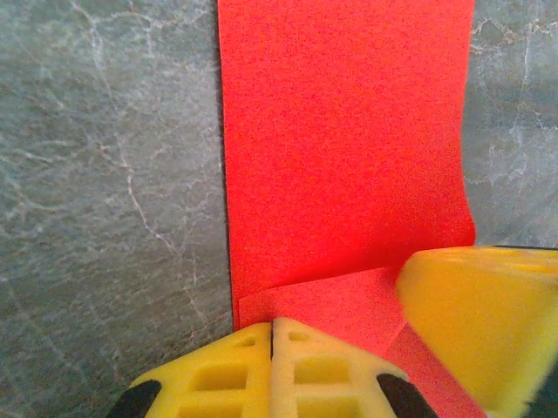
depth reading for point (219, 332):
85 mm.
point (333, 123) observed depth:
92 mm.
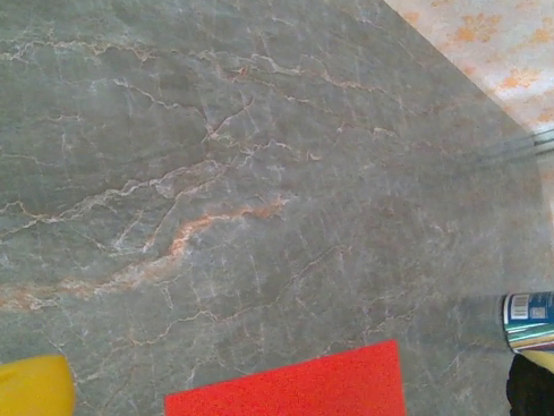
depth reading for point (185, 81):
244 mm.
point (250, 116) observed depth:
275 mm.
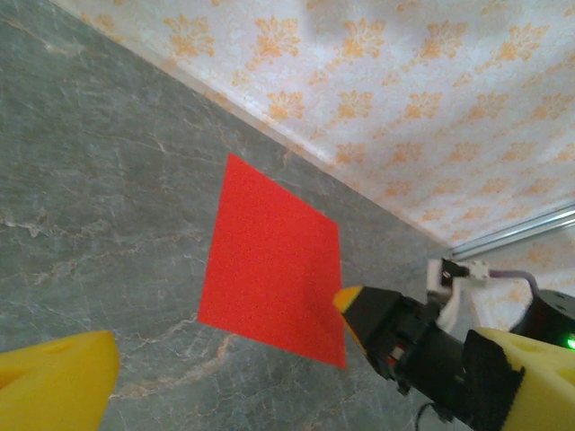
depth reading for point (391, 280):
554 mm.
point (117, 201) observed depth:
279 mm.
